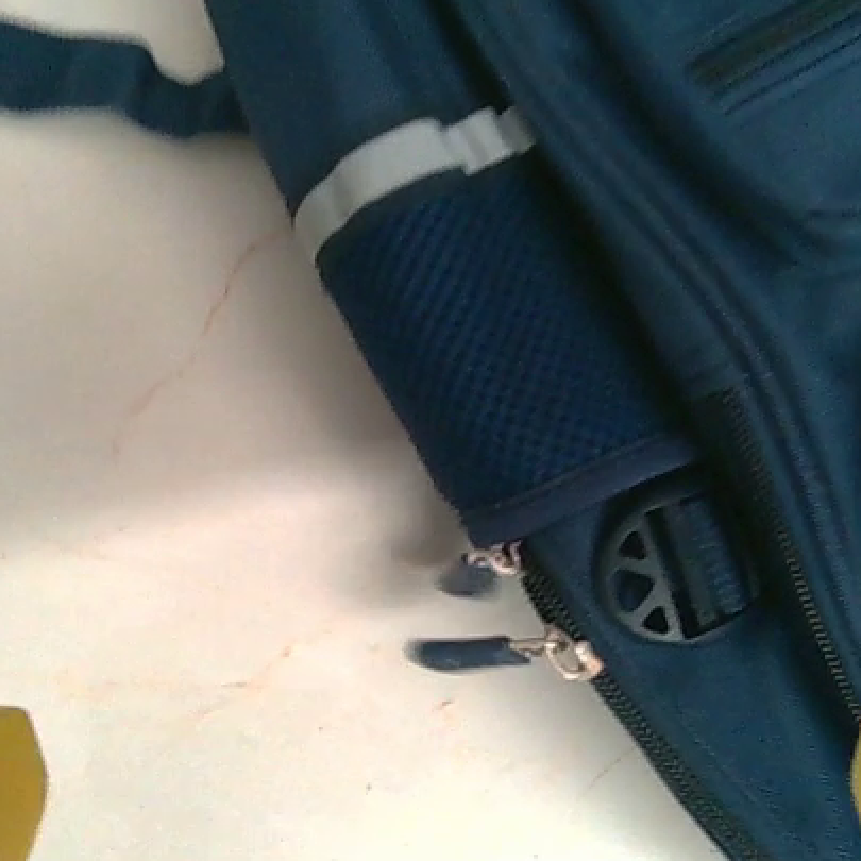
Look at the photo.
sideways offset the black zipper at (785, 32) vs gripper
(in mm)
right: 59mm

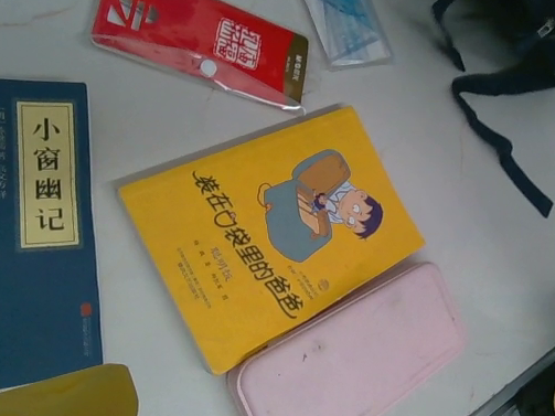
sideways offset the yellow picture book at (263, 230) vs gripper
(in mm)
left: 60mm

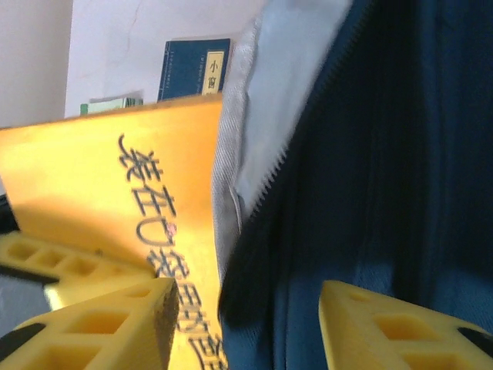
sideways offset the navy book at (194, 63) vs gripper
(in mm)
left: 71mm

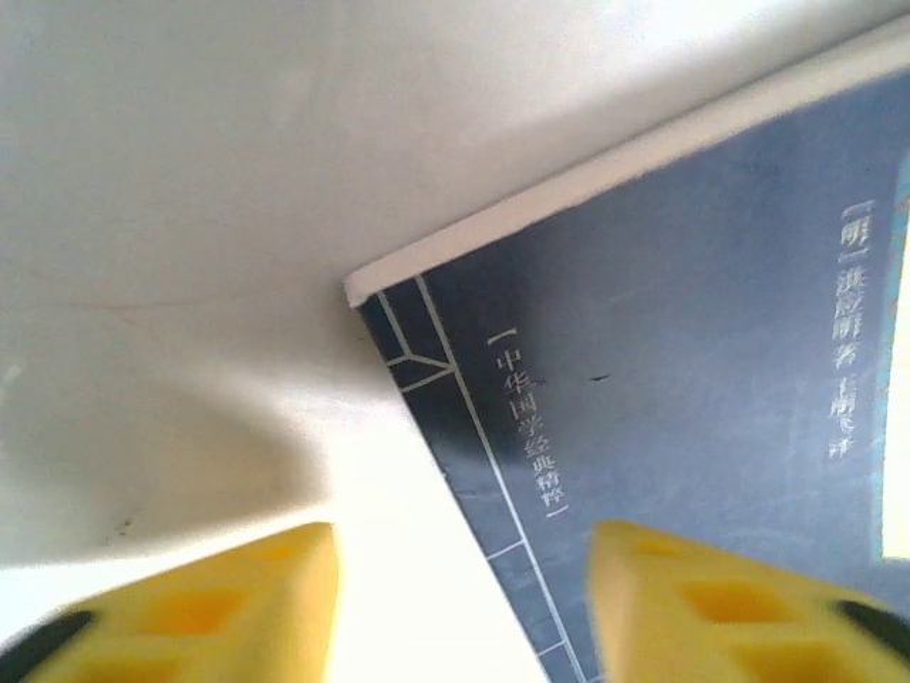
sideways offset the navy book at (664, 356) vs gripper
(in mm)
right: 34mm

